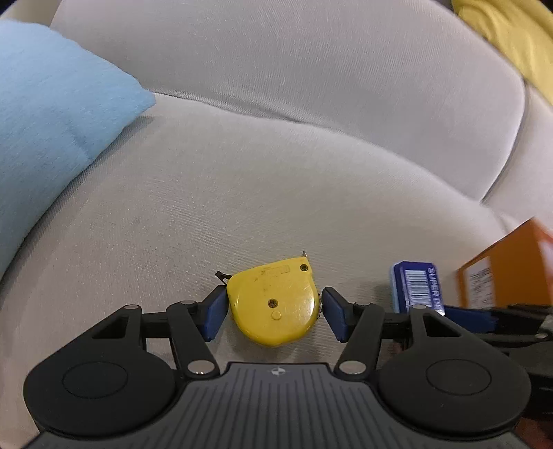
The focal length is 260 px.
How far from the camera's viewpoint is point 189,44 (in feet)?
0.82

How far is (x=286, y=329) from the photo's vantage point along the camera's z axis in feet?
0.41

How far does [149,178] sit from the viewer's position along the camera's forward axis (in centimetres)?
21.2

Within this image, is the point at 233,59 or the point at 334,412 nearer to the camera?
the point at 334,412

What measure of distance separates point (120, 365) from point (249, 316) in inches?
3.02

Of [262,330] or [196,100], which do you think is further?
[196,100]

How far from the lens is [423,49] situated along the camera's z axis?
24.0 cm

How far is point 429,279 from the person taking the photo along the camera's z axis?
6.71 inches

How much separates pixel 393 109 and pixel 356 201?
0.17 m

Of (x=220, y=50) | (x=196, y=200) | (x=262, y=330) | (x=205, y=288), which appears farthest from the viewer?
(x=220, y=50)

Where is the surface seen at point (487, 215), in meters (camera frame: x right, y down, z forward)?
(0.368, -0.043, 0.337)

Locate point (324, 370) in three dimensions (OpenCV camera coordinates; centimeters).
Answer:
(1.3, 3.5, 6.2)

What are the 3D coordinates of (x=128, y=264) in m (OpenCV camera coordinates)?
(-0.108, 0.018, 0.169)

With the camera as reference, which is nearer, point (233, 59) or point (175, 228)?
point (175, 228)

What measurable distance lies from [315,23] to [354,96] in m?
0.12

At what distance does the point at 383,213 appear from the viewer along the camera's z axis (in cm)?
25.5

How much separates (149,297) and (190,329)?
0.10 metres

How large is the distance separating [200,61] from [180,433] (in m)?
0.36

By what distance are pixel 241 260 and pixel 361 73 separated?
28.7cm

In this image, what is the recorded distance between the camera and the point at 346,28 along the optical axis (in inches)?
9.37

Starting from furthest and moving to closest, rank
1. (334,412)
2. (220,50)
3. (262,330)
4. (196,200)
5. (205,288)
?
(220,50) > (196,200) > (205,288) > (262,330) > (334,412)

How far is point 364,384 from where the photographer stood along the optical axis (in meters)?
0.06

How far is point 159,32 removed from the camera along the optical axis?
23.0 centimetres
